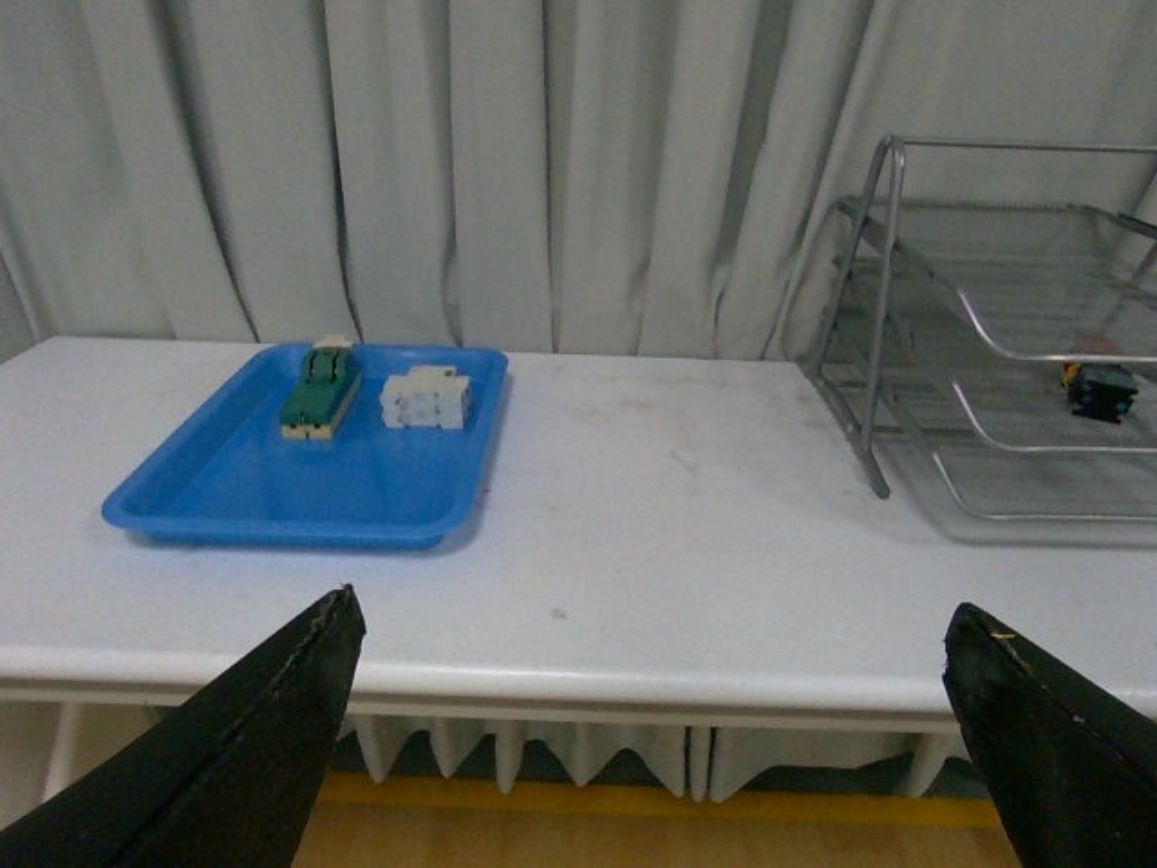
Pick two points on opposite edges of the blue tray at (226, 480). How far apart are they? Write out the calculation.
Actual span: about 26.4 cm
Opposite edges: (165, 441), (487, 450)
Apparent span = sqrt((487 - 165)^2 + (450 - 441)^2) = 322 px
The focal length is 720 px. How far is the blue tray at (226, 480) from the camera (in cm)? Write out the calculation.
Distance from the camera = focal length * actual span / apparent span = 720 * 26.4 / 322 = 59.0 cm
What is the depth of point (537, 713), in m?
0.440
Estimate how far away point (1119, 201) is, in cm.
71.4
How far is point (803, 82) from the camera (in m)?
0.647
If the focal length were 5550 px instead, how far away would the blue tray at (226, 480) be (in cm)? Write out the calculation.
Distance from the camera = focal length * actual span / apparent span = 5550 * 26.4 / 322 = 455.0 cm
